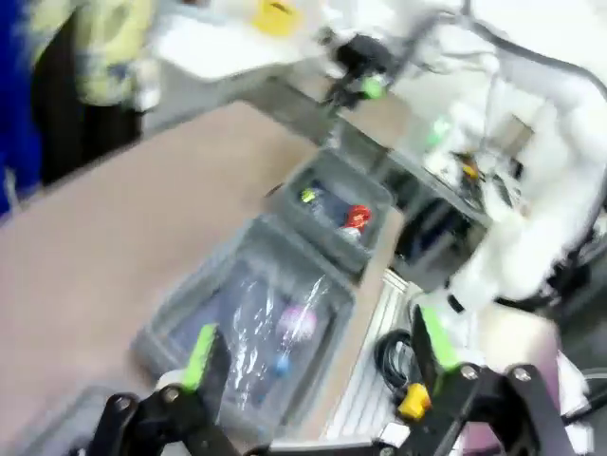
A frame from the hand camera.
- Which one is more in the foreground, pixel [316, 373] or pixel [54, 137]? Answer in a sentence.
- In the comparison between pixel [316, 373] and pixel [54, 137], the closer to the camera is pixel [316, 373].
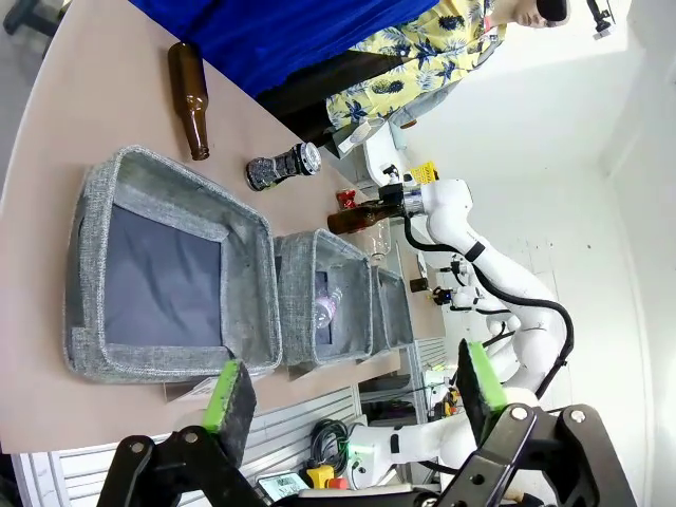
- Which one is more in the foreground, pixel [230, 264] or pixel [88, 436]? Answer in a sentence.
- In the comparison between pixel [230, 264] and pixel [88, 436], the closer to the camera is pixel [88, 436].
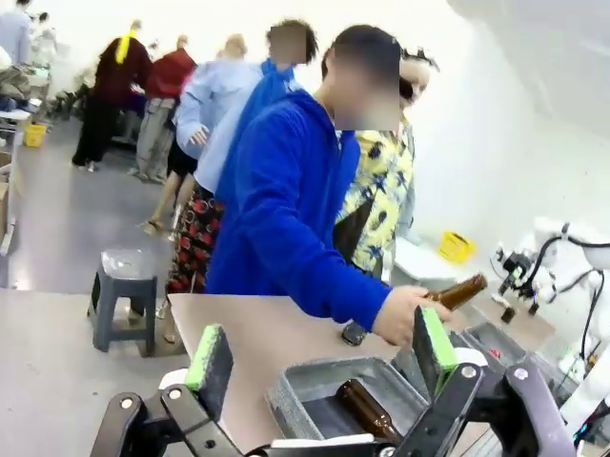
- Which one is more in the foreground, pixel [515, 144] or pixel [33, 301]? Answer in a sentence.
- In the comparison between pixel [515, 144] and pixel [33, 301], the closer to the camera is pixel [33, 301].
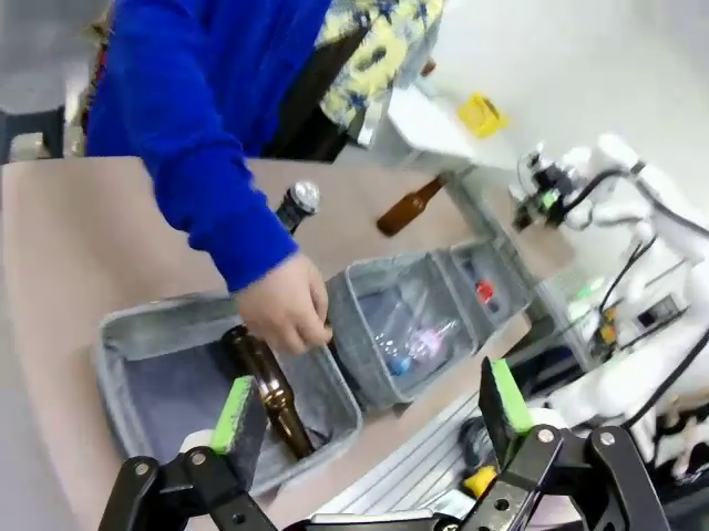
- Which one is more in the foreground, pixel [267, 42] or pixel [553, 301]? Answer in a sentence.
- In the comparison between pixel [267, 42] and pixel [553, 301], the closer to the camera is pixel [267, 42].
